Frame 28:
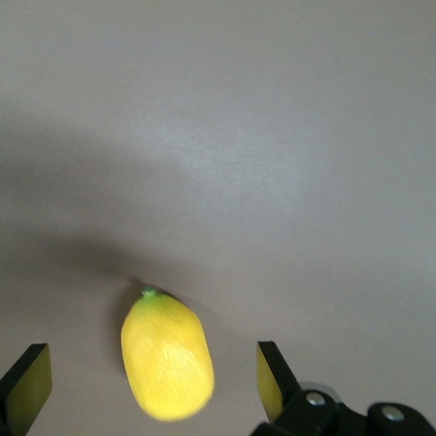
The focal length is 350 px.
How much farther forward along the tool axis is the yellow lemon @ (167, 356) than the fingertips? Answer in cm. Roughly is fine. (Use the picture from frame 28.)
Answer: roughly 5 cm
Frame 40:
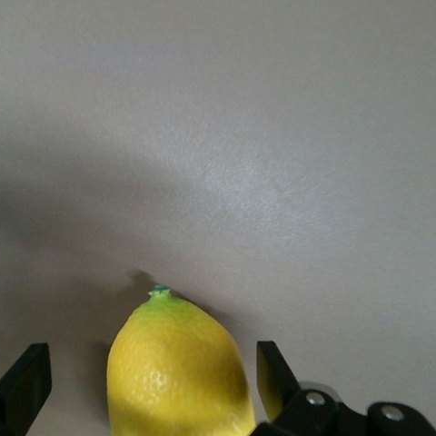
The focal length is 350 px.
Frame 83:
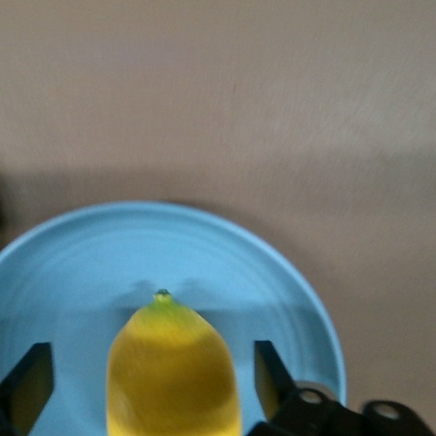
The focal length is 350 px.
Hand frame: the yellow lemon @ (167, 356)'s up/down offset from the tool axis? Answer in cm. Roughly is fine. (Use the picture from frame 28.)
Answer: down by 3 cm
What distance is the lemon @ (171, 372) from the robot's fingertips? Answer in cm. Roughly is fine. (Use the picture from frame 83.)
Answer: roughly 2 cm
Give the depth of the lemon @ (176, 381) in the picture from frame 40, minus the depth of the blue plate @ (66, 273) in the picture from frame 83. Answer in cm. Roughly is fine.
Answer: -7 cm
